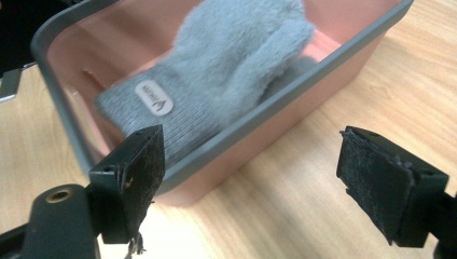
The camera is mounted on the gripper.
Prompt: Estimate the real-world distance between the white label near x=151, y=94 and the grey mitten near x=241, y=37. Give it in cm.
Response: ~8.4 centimeters

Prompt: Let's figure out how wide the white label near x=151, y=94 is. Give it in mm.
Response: ~16 millimeters

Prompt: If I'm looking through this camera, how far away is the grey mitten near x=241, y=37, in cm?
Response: ~18.6 centimeters

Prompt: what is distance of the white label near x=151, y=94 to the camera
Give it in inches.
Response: ~6.6 inches

